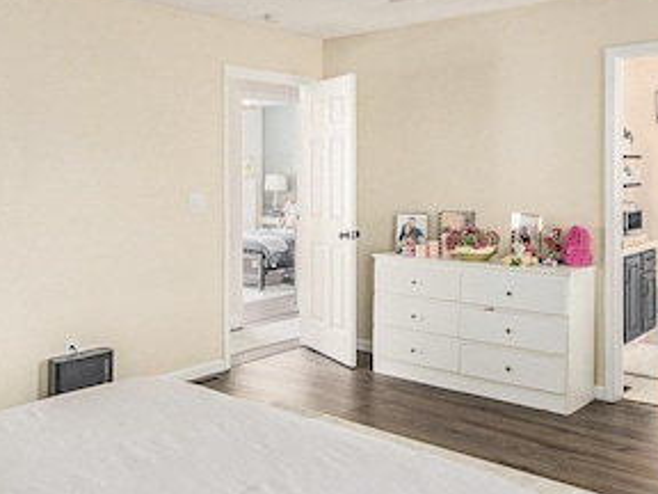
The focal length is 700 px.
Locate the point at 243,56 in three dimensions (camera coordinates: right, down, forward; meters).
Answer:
(-0.60, -1.39, 5.08)

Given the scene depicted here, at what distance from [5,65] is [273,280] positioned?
530 cm

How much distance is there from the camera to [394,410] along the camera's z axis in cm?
420

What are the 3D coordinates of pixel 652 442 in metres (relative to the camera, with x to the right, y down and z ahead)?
(1.66, 1.00, 3.49)

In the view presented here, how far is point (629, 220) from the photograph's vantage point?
17.9 feet

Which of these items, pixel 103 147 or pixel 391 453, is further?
pixel 103 147

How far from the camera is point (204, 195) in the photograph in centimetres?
496

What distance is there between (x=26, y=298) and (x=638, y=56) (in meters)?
3.78

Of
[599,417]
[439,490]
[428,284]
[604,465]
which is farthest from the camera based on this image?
[428,284]

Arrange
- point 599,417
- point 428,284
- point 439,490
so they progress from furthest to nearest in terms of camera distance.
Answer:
point 428,284
point 599,417
point 439,490

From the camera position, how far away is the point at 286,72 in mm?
5387

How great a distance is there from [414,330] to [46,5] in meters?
2.97

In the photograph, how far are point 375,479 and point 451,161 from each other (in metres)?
3.35

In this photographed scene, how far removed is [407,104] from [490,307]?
5.63 feet

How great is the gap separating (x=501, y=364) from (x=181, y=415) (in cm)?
237

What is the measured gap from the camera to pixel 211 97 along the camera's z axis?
491 cm

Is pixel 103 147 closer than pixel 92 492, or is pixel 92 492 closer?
pixel 92 492

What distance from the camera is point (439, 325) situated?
461cm

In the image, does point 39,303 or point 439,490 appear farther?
point 39,303

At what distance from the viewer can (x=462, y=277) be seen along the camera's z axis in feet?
14.6

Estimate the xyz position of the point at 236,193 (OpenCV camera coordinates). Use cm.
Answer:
(-73, -46, 594)

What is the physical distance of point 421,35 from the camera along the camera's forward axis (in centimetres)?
499

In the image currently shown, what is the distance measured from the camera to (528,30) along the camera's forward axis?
14.3 feet
